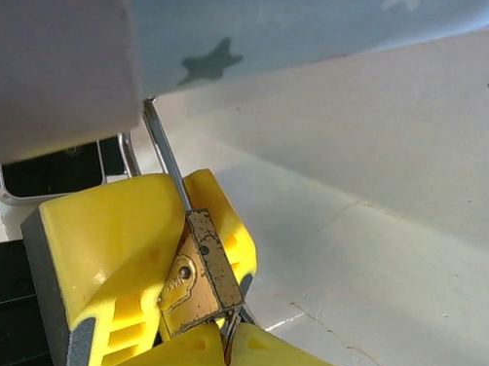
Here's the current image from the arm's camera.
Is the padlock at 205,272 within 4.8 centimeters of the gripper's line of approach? Yes
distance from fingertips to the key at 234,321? 9 millimeters
